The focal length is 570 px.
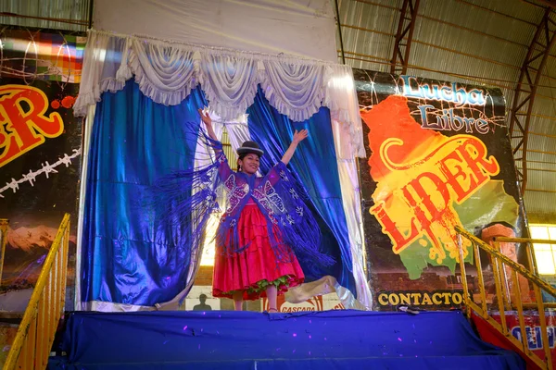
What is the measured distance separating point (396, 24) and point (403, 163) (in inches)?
220

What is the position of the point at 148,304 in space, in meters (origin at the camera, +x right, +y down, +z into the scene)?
(-1.09, 1.01, 4.81)

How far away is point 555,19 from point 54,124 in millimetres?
10240

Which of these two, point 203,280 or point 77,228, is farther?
point 203,280

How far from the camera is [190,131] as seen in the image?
5.43m

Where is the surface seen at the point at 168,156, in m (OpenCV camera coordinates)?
(-1.02, -0.26, 5.28)

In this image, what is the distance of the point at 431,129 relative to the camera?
650 centimetres

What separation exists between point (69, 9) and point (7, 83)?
15.0ft

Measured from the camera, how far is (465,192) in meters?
6.29

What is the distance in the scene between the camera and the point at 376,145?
623 centimetres

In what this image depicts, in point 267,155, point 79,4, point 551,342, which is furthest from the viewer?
point 79,4

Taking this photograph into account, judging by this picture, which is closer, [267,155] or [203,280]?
[267,155]

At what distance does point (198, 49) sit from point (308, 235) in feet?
7.17

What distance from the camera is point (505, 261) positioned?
13.5 ft

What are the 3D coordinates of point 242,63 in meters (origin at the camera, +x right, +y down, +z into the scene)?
(-0.37, -1.25, 5.86)

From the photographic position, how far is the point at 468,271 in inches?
236

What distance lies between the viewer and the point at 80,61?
17.8 feet

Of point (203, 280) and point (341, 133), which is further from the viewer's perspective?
point (203, 280)

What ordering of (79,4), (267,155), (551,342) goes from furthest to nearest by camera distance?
1. (79,4)
2. (267,155)
3. (551,342)

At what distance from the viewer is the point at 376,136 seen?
6.27 meters

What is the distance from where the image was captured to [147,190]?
16.8ft

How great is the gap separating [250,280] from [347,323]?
0.86m

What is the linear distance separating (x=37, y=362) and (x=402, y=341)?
8.27 feet
